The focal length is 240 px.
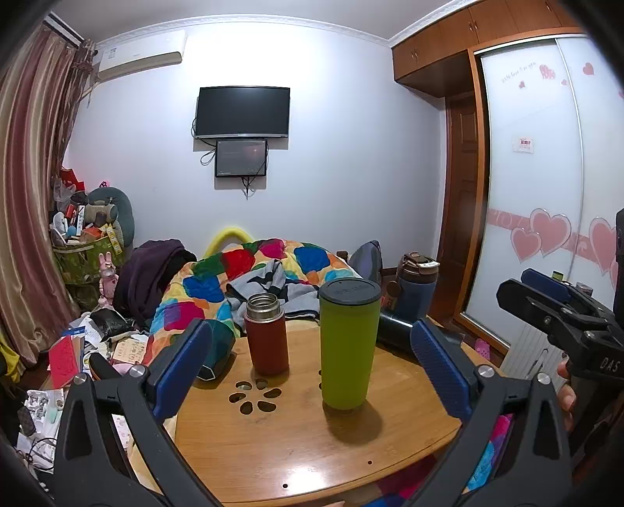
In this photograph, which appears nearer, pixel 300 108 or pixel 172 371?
pixel 172 371

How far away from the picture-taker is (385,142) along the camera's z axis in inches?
80.69

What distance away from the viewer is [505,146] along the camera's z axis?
102.4 centimetres

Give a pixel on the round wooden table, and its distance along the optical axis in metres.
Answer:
[312,441], 0.226 metres

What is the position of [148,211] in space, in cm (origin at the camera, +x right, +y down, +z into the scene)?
(-134.2, -33.6, 160.7)

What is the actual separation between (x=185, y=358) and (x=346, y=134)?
7.125ft

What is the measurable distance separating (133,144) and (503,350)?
310.1 centimetres

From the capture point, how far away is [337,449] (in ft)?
0.700

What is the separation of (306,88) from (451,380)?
219.0cm

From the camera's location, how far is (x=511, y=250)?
3.582 feet

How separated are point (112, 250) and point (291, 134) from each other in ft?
5.522

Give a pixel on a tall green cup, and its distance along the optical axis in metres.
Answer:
(348,343), 0.228 metres

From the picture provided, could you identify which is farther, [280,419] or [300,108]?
[300,108]

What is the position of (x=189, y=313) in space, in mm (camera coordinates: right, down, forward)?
(-392, 194, 680)

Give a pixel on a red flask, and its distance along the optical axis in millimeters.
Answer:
(267,335), 320 millimeters

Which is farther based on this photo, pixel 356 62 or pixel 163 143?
pixel 356 62

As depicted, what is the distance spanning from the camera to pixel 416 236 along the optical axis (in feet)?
8.046

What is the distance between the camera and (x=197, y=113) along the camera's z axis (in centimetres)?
147.4

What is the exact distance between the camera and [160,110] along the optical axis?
4.595 feet

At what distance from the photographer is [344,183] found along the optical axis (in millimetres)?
2053

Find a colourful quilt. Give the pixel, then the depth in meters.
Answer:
[238, 263], 0.947 meters
